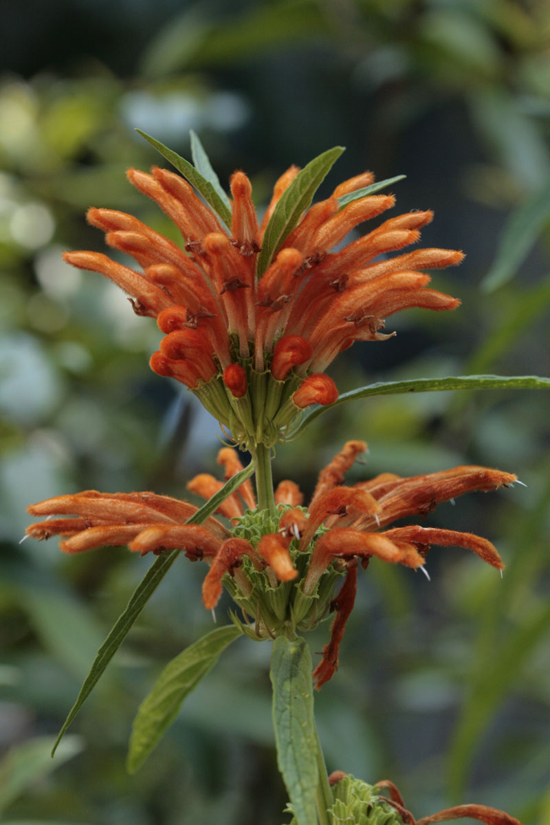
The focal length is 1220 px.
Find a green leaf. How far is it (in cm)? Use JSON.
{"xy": [144, 597], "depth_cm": 24.8}
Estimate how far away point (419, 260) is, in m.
0.27
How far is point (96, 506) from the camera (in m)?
0.27
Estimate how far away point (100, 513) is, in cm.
26.9
